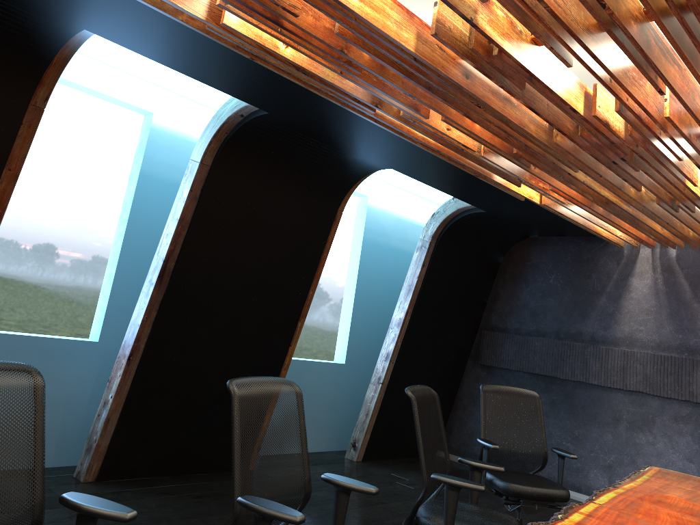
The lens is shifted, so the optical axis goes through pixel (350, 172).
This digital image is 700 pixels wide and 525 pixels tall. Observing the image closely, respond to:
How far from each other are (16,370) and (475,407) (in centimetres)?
700

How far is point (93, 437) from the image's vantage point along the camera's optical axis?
16.1 ft

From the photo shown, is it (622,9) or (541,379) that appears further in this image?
(541,379)

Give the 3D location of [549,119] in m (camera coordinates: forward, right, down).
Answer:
(3.68, 1.22, -0.33)

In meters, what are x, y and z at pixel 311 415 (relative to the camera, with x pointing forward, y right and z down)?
(7.26, -0.47, 2.95)

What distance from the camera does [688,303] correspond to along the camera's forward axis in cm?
668

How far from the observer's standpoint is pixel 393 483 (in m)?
6.31

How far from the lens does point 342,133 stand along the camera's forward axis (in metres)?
4.93

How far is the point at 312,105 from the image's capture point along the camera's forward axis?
14.4ft

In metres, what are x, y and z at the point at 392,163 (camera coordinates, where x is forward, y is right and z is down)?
(5.56, 0.40, -0.09)

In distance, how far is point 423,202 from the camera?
9186mm

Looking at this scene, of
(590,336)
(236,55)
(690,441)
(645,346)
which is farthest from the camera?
(590,336)

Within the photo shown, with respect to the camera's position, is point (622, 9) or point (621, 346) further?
point (621, 346)

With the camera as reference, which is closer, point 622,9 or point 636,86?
point 622,9

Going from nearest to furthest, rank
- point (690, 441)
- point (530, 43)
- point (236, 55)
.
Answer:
1. point (530, 43)
2. point (236, 55)
3. point (690, 441)

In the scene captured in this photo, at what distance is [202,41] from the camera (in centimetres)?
360

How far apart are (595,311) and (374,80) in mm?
5224

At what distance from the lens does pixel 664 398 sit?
657cm

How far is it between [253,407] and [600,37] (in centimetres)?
238

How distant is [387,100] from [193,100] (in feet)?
10.4

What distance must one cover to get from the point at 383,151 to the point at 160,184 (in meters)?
2.34

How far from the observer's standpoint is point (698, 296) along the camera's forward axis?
6627 millimetres

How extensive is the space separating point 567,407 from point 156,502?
489cm
